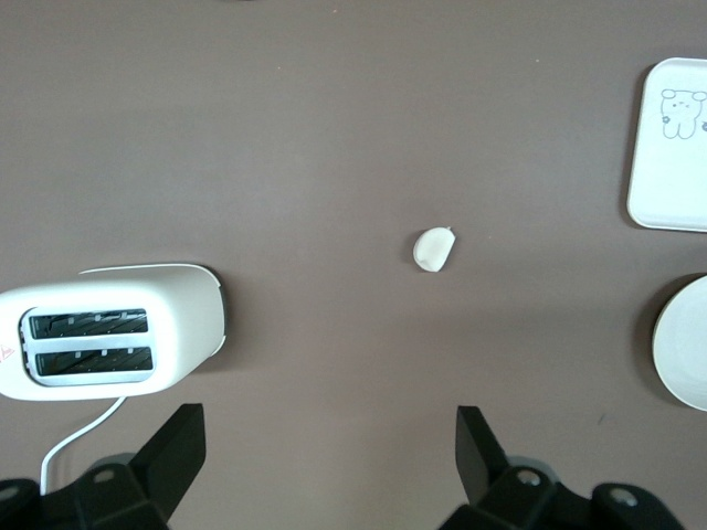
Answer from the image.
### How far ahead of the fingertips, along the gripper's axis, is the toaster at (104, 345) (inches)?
12.6 inches.

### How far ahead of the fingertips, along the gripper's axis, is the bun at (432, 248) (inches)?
16.8 inches.

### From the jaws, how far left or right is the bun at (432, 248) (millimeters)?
112 millimeters right.

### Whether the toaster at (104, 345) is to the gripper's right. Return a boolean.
False

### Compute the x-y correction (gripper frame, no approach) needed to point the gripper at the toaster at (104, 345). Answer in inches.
11.1 inches left and 2.1 inches down.

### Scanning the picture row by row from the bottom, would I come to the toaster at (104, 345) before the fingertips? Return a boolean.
False.

